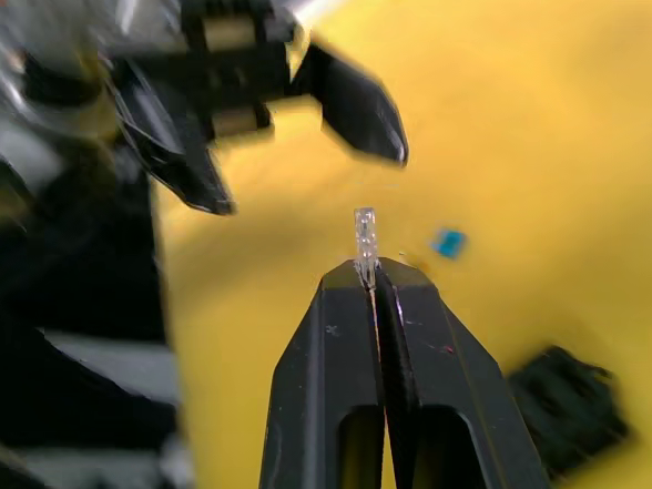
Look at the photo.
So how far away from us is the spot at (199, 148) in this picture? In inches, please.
5.2 in
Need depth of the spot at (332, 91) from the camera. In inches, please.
7.2 in
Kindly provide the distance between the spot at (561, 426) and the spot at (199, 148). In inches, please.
7.0 in
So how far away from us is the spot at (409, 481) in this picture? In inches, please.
2.5 in
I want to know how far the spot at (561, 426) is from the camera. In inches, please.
7.1 in
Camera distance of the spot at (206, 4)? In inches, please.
6.3 in
